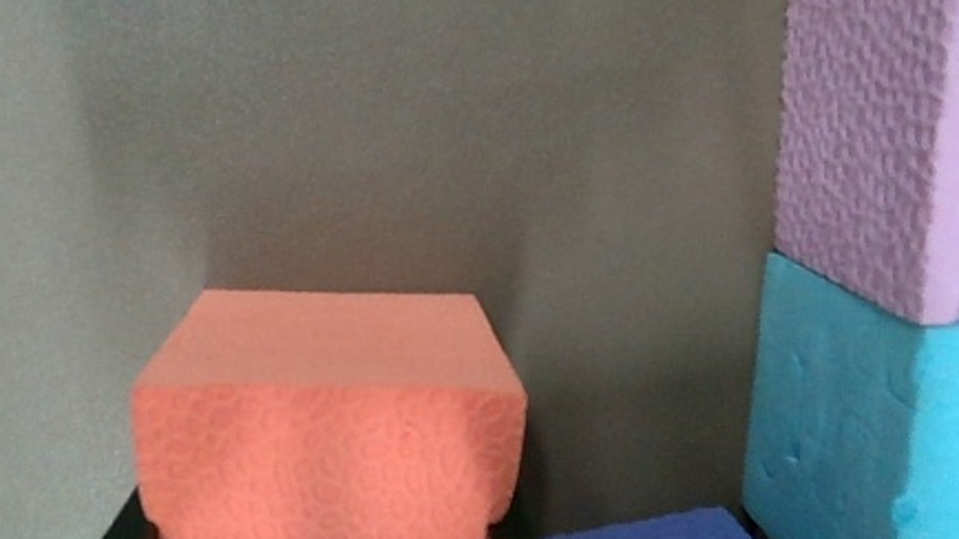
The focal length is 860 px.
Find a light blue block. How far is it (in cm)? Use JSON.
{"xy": [915, 456], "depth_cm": 13.7}
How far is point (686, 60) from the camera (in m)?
0.181
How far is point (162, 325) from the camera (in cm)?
18.5
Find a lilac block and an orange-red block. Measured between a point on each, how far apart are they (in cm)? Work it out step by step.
Lilac block: at (931, 186), depth ~ 13.1 cm
Orange-red block: at (330, 436), depth ~ 12.9 cm
Offset across the image ~ 10.0 cm
Depth offset = 13.1 - 12.9 = 0.2 cm
Straight-line distance = sqrt(offset across the image**2 + depth offset**2) = sqrt(10.0**2 + 0.2**2) = 10.0 cm
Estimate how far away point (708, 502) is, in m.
0.200
